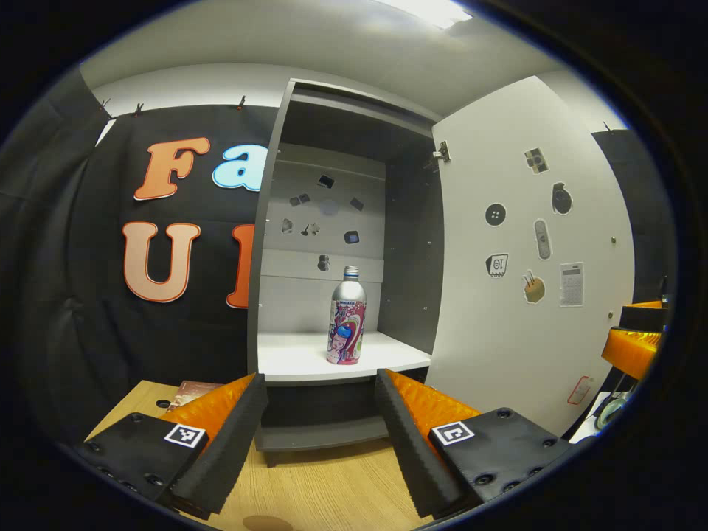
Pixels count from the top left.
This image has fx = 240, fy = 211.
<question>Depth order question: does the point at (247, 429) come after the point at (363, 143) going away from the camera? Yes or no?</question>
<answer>no</answer>
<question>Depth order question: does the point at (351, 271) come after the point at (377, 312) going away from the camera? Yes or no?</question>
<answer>no</answer>
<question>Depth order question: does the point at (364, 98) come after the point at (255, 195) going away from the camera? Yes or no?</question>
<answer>no</answer>
